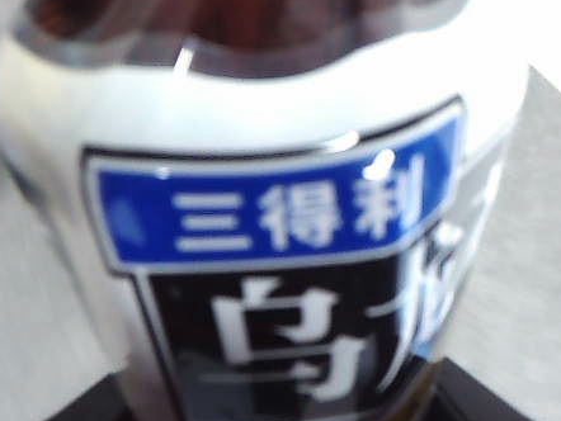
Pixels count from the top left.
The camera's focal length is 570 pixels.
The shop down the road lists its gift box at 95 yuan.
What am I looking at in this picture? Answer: It's a blurry close-up of a bottle of dark liquid whose label has white Chinese characters on blue and black panels, set against a pale grey background.
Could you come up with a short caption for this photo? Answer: A close-up of a bottle with a white, blue and black label printed with Chinese characters.
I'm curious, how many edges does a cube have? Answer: A cube has 12 edges.
Any idea how far the dark tea bottle at (263, 225) is from the surface at (34, 412)? In cm, please. Answer: ~25.6 cm
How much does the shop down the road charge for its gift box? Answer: The gift box costs 95 yuan.
For my depth test, please say which of the surface at (557, 368) and the surface at (34, 412) is the farther object. Answer: the surface at (557, 368)
Answer this for the image: the dark tea bottle at (263, 225) closer to the camera than the surface at (381, 90)? Answer: yes
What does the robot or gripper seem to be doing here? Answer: It seems to be reaching for or holding a labelled drink bottle, with dark shapes that may be gripper fingers at the bottom edge.
